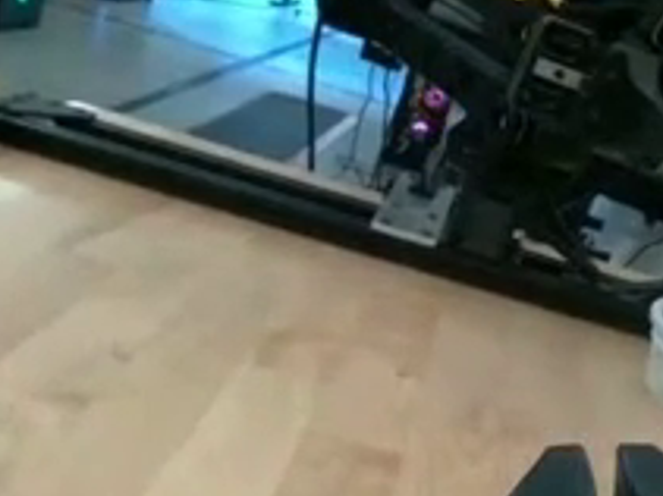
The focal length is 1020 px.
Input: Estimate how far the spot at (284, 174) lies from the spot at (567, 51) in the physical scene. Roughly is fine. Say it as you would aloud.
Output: thirteen inches
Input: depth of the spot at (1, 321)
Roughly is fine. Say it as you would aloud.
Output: twenty-one inches
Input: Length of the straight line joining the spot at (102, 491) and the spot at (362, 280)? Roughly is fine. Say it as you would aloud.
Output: thirteen inches
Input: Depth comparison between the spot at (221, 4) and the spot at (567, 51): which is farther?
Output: the spot at (221, 4)
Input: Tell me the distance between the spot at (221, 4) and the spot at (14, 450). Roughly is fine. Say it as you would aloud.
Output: two hundred six inches
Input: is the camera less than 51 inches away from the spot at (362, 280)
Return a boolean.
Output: true
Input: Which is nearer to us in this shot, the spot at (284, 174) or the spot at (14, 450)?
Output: the spot at (14, 450)
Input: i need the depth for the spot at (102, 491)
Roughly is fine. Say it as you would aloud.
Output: sixteen inches
